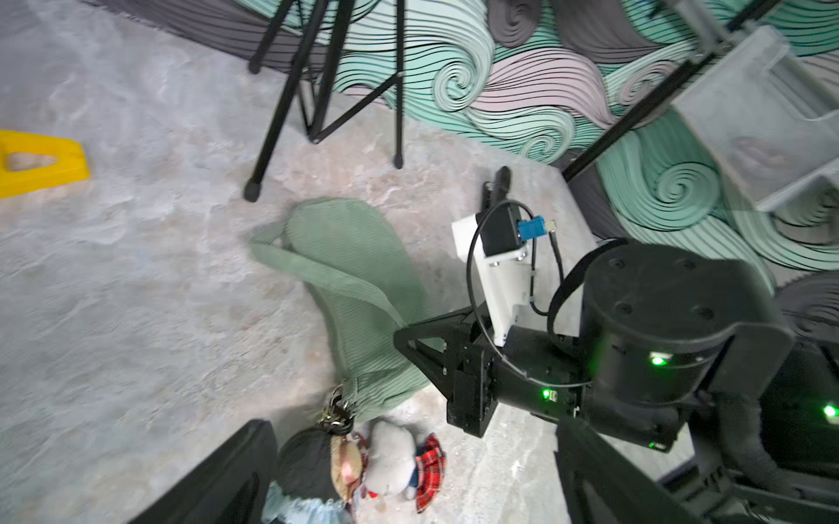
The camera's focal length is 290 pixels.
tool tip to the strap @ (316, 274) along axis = 25 centimeters
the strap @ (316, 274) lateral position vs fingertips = left by 12 centimeters
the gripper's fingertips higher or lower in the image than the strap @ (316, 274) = lower
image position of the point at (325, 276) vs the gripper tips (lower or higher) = higher
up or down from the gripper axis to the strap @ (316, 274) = down
